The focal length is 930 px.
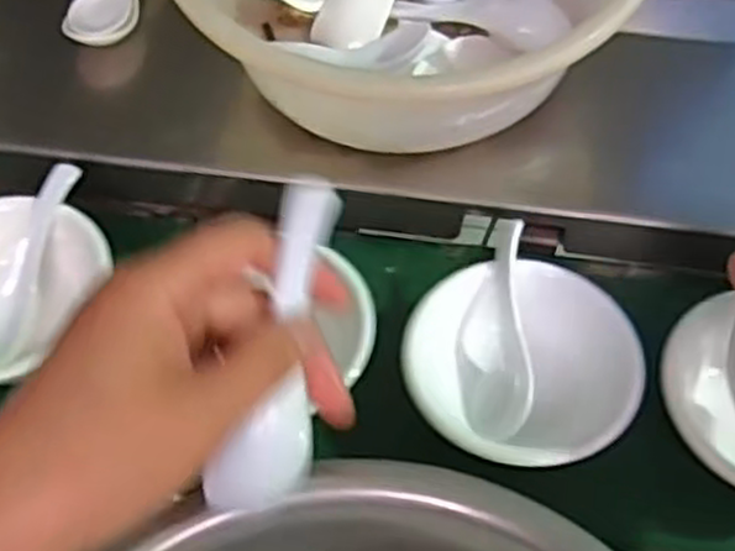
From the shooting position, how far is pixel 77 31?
1.879 ft

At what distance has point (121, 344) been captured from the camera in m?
0.259

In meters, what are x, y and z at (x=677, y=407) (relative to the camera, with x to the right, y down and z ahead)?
(0.150, 0.063, 0.447)

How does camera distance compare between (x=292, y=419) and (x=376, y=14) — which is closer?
(x=292, y=419)

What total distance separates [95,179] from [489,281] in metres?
0.228

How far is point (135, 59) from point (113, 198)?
127 millimetres

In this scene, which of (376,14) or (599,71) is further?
(599,71)

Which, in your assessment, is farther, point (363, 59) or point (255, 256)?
point (363, 59)

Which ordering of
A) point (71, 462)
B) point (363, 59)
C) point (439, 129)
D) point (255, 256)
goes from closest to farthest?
point (71, 462) → point (255, 256) → point (439, 129) → point (363, 59)

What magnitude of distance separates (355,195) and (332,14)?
119mm

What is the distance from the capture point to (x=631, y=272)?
535 millimetres

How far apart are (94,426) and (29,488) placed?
0.073 ft

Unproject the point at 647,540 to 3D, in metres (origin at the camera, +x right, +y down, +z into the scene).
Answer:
(0.137, 0.130, 0.453)

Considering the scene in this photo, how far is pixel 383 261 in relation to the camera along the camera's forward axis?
53.9 centimetres

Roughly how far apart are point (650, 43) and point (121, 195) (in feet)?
1.200

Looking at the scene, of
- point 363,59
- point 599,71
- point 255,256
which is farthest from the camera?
point 599,71

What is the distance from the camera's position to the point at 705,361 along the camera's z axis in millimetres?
485

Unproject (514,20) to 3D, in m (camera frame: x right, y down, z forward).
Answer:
(0.089, -0.154, 0.560)

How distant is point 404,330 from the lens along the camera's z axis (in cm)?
46.9

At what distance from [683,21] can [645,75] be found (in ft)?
0.139

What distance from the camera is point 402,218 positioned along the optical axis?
1.814ft

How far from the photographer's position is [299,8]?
577 mm

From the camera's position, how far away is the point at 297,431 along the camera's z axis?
312 mm
